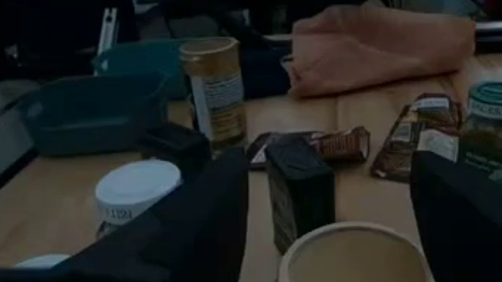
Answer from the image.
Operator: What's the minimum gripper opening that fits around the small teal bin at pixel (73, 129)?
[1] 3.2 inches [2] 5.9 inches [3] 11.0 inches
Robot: 2
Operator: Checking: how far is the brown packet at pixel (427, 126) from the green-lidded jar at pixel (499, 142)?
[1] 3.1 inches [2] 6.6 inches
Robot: 2
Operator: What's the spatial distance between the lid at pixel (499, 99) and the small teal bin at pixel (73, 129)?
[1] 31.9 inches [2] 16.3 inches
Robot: 2
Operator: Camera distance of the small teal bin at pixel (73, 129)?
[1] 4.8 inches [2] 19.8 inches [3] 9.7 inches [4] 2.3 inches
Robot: 2
